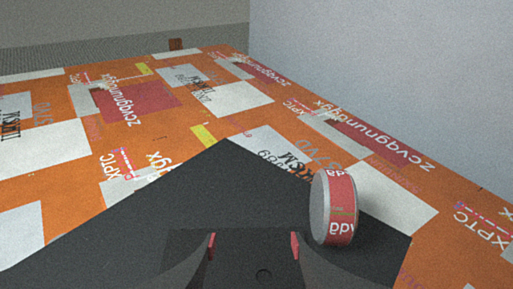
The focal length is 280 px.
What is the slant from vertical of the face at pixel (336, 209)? Approximately 43 degrees
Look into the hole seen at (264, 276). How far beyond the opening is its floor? Approximately 5 millimeters
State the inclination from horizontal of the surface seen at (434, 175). Approximately 0 degrees
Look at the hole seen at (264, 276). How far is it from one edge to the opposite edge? Approximately 17 millimeters
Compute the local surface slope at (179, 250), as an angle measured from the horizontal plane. Approximately 0 degrees
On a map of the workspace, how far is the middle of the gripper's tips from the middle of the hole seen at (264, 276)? Approximately 46 millimeters
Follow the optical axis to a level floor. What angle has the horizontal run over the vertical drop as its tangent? Approximately 54 degrees
